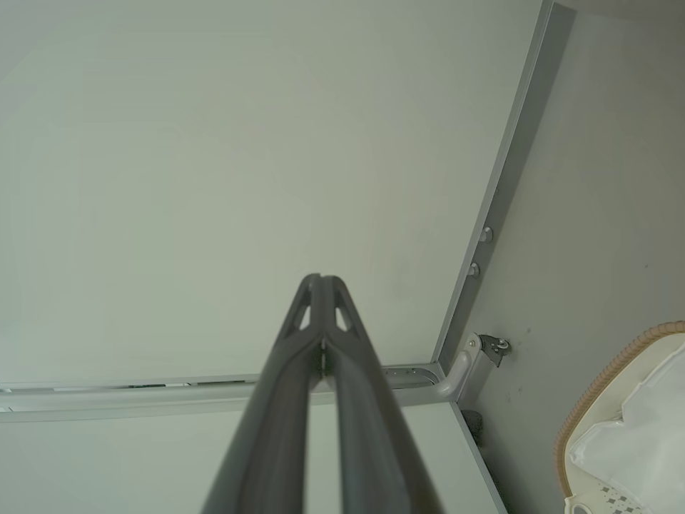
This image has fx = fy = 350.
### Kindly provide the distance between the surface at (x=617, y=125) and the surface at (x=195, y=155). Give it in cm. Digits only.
65.9

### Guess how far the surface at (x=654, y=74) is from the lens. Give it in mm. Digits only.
470

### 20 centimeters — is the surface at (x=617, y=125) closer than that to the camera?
no

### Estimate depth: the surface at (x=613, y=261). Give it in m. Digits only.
0.542

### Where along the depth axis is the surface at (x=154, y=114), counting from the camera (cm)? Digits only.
54.6

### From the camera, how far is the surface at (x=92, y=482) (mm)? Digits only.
608

